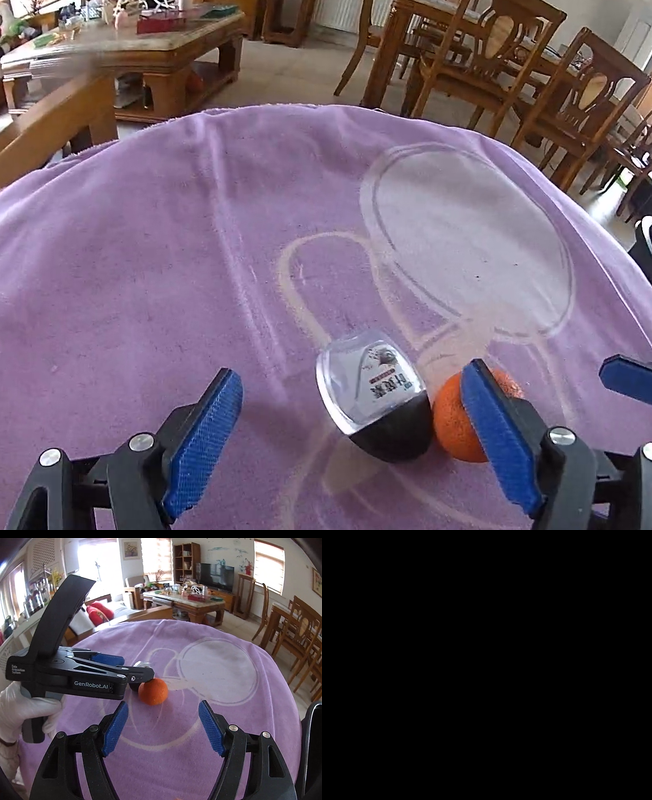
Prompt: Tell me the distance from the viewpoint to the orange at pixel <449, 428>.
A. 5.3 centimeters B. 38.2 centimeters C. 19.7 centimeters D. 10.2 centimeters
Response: D.

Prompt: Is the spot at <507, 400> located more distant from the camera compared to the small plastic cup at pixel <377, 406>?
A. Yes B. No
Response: B.

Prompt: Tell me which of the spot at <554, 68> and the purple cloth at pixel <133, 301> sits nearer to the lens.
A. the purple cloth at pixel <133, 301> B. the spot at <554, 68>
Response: A.

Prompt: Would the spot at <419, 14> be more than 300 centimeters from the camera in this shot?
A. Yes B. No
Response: B.

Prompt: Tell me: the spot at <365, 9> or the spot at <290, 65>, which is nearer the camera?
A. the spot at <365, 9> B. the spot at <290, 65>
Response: A.

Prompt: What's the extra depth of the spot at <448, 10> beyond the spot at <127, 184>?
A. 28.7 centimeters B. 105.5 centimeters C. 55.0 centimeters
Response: B.

